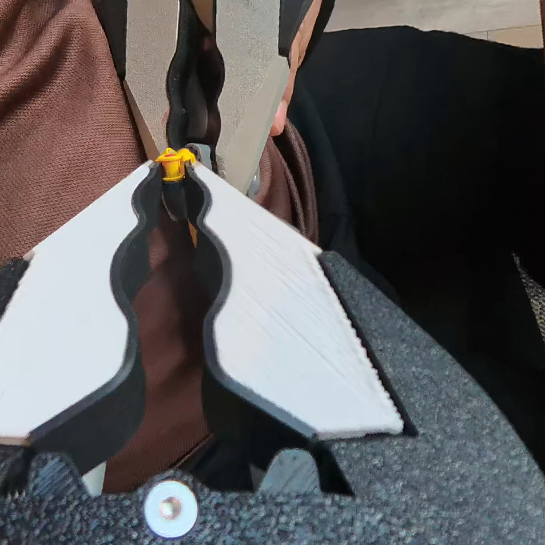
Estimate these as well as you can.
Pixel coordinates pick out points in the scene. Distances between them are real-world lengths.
<question>What is the Euclidean distance between the spot at column 347, row 19 and the spot at column 4, row 525?</question>
<answer>Around 1.38 m.</answer>
<question>From where the camera stands, is the spot at column 176, row 335 or the spot at column 453, row 265 closer?</question>
<answer>The closer one is the spot at column 176, row 335.</answer>
<question>Please tell me whether the spot at column 4, row 525 or the spot at column 347, row 19 is farther from the camera.</question>
<answer>The farther one is the spot at column 347, row 19.</answer>
<question>Depth difference? the spot at column 319, row 51 vs. the spot at column 38, row 58.</question>
<answer>The gap is 0.22 m.</answer>
<question>Distance of the spot at column 319, row 51 relative to the spot at column 23, row 364?</question>
<answer>Around 0.37 m.</answer>
<question>Give the depth of the spot at column 23, row 364 relative to the camera.</question>
<answer>Approximately 0.07 m.</answer>
